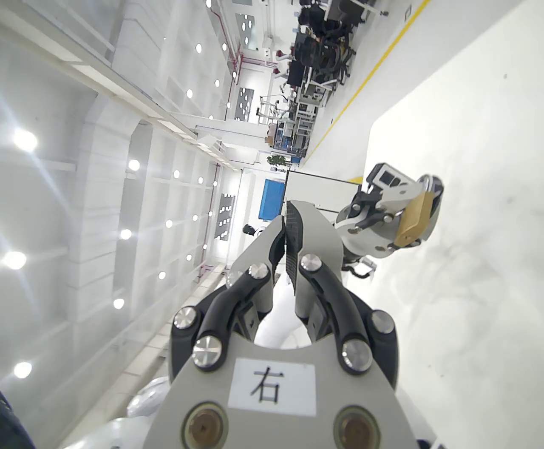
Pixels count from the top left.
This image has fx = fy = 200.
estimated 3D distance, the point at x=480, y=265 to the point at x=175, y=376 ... 14.4 in
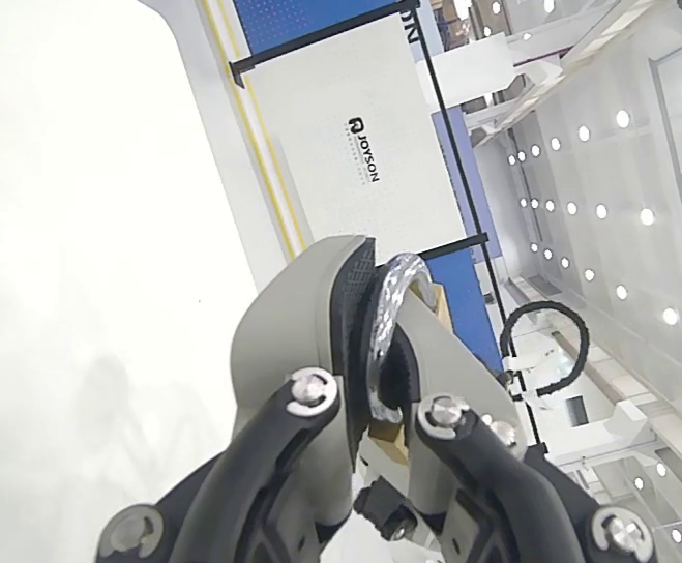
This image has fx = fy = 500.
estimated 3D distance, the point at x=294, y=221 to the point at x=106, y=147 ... 112.5 in
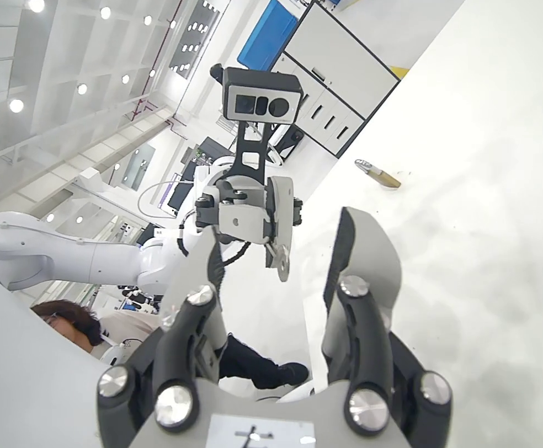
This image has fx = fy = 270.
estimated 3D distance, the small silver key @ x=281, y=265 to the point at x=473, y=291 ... 6.6 in
